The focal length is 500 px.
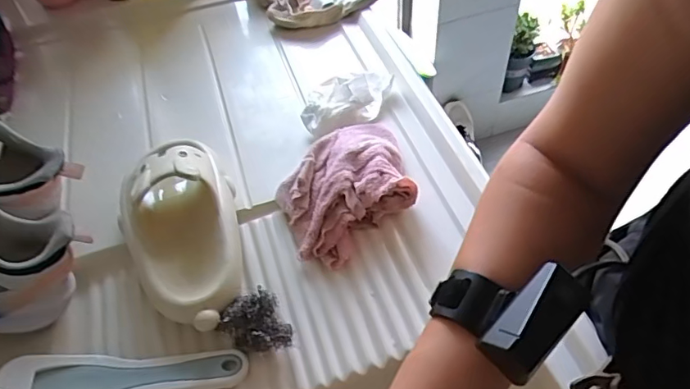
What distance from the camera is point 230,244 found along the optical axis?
0.477m

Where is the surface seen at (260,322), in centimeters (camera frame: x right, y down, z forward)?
(-7.4, 11.2, 44.0)

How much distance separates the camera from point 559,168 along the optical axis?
341 millimetres

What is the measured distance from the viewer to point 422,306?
18.62 inches

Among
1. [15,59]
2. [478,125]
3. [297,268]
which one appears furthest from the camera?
[478,125]

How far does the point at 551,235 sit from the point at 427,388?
0.127 m

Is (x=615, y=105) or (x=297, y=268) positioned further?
(x=297, y=268)

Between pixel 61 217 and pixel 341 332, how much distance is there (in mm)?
265

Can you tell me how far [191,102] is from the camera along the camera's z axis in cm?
68.1

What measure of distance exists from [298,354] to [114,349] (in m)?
0.182

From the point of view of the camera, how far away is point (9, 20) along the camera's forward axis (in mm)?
844

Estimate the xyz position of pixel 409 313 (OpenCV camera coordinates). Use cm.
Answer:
(5.9, 11.0, 46.5)

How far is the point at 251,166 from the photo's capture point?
58.9 centimetres

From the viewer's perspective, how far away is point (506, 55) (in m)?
1.512

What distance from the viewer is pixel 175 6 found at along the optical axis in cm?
74.8

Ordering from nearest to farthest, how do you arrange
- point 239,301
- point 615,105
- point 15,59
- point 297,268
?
1. point 615,105
2. point 239,301
3. point 297,268
4. point 15,59

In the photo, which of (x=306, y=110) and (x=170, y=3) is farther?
(x=170, y=3)

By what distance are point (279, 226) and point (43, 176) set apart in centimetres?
22.8

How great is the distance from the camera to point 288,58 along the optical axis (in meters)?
0.730

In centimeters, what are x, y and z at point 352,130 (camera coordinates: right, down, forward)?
(0.9, -7.2, 56.4)

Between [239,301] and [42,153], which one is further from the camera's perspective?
[42,153]

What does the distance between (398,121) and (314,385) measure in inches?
12.18

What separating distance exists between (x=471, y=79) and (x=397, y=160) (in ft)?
3.543
